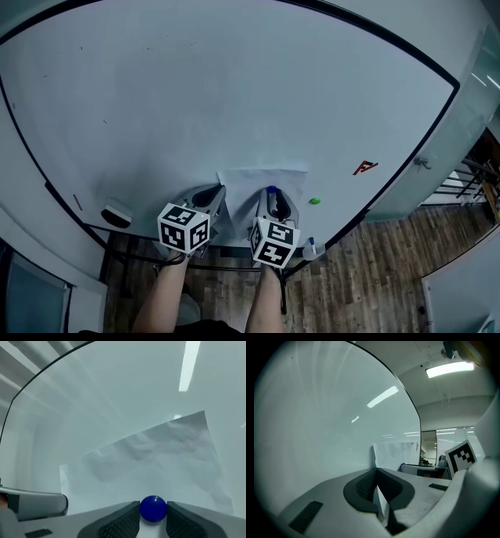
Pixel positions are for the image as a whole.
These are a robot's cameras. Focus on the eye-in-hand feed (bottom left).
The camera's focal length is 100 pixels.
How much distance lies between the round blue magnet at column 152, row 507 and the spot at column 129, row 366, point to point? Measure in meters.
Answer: Roughly 0.227 meters.
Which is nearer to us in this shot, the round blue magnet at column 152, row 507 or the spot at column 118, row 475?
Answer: That would be the round blue magnet at column 152, row 507.
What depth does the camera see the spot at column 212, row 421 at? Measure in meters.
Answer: That's 0.095 meters.
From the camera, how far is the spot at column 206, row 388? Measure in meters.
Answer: Its depth is about 0.112 meters.
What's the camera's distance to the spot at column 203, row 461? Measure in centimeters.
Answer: I'd say 9.5 centimeters.
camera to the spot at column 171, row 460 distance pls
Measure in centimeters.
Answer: Roughly 10.8 centimeters from the viewpoint.
